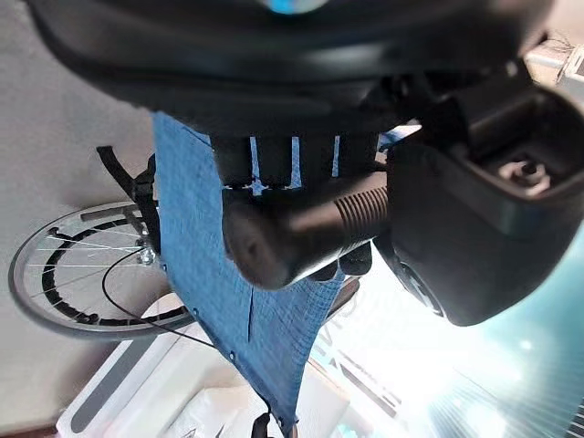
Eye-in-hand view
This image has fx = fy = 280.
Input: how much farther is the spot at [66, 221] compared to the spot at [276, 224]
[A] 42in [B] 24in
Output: B
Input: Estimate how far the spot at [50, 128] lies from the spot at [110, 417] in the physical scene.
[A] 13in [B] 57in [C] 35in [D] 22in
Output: C
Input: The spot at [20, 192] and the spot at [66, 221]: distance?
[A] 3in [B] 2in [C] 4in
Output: C
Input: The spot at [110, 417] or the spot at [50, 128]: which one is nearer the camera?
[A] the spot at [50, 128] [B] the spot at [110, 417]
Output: A
